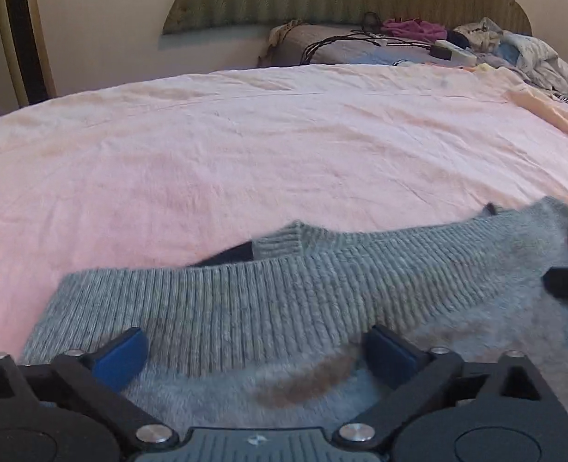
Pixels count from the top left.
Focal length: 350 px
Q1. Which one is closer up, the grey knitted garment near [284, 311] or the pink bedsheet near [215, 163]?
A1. The grey knitted garment.

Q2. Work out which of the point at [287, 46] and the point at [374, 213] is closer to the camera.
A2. The point at [374, 213].

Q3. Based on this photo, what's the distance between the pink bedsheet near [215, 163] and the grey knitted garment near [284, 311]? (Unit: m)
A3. ~0.158 m.

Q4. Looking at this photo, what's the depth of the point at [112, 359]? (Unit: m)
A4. ~0.097 m.

